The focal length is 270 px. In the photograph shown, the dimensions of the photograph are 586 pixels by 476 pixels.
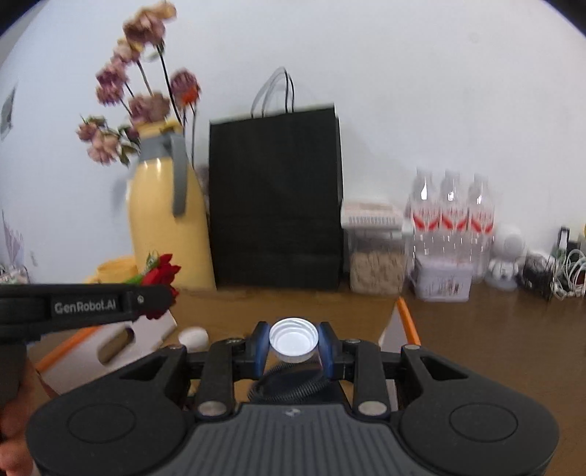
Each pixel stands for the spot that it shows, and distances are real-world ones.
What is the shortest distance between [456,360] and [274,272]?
342mm

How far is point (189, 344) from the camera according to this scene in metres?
0.319

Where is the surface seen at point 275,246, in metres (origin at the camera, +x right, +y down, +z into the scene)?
(-0.033, -0.032, 0.491)

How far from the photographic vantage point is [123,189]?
67.9 cm

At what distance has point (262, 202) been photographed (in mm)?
478

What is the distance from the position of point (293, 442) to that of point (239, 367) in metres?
0.050

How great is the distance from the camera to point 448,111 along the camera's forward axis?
1.396 feet

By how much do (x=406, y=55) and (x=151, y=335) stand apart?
2.234 feet

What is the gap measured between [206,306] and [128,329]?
109 millimetres

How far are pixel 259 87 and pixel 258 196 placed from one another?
0.267 meters

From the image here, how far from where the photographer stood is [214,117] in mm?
547

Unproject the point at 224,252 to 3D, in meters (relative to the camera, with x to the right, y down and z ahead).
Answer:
(-0.135, -0.023, 0.523)

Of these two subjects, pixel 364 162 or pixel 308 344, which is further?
pixel 364 162

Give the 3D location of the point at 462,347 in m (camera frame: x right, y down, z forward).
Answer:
(0.219, 0.109, 0.293)

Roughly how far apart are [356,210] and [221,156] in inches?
10.71

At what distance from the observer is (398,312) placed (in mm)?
271

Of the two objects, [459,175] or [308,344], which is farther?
[459,175]

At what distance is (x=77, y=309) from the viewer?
0.079m

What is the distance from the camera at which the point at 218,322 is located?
349 mm

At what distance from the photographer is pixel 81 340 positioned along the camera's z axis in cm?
21.2
